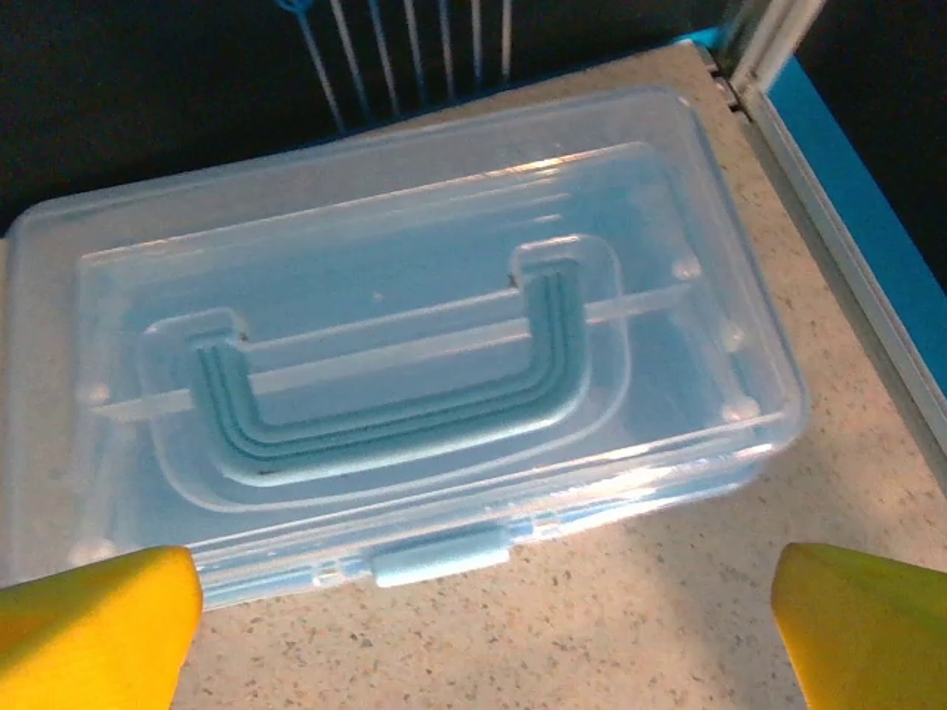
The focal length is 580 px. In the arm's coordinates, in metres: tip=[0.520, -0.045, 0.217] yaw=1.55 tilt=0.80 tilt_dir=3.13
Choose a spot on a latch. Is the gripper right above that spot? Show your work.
Latch: pixel (440, 559)
Going straight down, the gripper lands at: (487, 570)
Error right in the picture ≈ -0.016 m
Error up in the picture ≈ 0.004 m
Picture right, in the arm's axes = (cos(yaw), sin(yaw)) = (cos(1.55), sin(1.55)) = (0.021, 1.000)
Picture up, in the arm's axes = (-sin(yaw), cos(yaw)) = (-1.000, 0.021)
Move = error right * picture right + error up * picture up = -0.016 * (0.021, 1.000) + 0.004 * (-1.000, 0.021) = (-0.004, -0.016) m
New position = tip + move = (0.520, -0.045) + (-0.004, -0.016) = (0.516, -0.061) m
Length of the move = sqrt((-0.004)^2 + (-0.016)^2) = 0.016 m
Lined up (within 0.02 m)? 0.016 < 0.02, so yes
